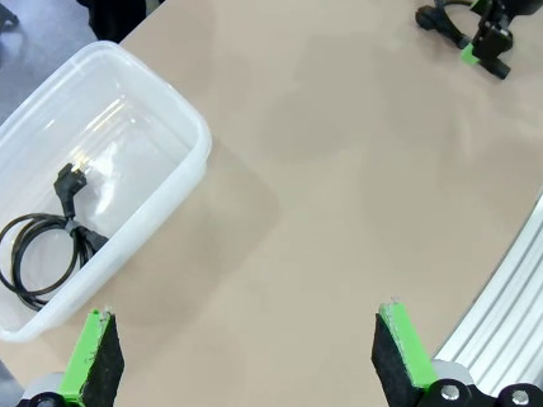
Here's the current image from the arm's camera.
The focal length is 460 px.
(1) How much distance separates the camera from the spot at (454, 358)?
Solution: Roughly 0.644m.
(2) Check whether the distance from the camera to the spot at (315, 288) exceeds 0.3m.
Solution: Yes.
(3) How far are the spot at (315, 370) and the spot at (275, 200) from each other?
Solution: Roughly 0.210m.
(4) Compute the depth of the spot at (315, 370) in camera coordinates.
Solution: Roughly 0.512m.
